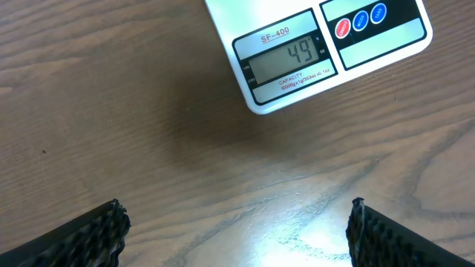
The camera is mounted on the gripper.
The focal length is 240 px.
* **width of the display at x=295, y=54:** 1.9cm.
